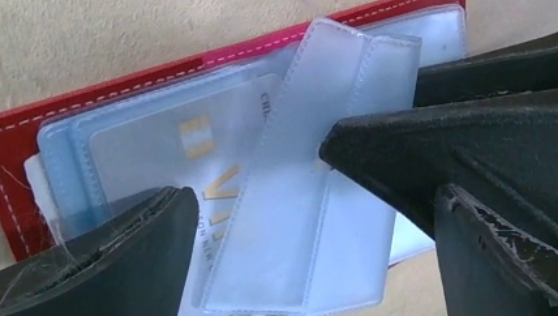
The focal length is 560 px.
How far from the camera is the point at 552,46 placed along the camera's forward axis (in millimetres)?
156

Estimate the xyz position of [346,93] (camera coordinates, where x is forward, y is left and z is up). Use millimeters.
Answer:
(163, -20, 19)

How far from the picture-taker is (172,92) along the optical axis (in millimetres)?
152

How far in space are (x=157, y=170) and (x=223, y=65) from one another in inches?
1.33

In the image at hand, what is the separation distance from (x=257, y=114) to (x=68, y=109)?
0.165ft

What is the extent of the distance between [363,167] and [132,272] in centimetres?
6.8

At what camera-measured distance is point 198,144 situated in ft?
0.524

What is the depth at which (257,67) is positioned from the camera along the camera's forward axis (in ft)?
0.529

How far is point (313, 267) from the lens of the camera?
17.8 centimetres

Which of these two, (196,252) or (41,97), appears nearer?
(41,97)

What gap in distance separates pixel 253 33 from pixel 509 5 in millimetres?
116

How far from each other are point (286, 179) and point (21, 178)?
0.226ft

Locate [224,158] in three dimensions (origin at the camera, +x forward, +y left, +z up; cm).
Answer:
(16.5, 1.5, 0.0)

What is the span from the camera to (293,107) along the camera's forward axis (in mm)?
163

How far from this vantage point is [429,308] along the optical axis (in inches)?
10.27

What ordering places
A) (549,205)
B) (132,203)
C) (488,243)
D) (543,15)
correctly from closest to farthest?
(488,243) < (549,205) < (132,203) < (543,15)

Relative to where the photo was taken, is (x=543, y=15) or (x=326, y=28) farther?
(x=543, y=15)

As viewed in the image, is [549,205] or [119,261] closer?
[119,261]

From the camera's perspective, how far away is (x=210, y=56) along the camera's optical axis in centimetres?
15.7

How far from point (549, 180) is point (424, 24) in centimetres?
7.7

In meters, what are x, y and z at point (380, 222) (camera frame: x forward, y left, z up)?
(0.181, -0.033, -0.021)

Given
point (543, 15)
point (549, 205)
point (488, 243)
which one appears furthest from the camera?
point (543, 15)

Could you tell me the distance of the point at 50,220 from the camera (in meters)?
0.151
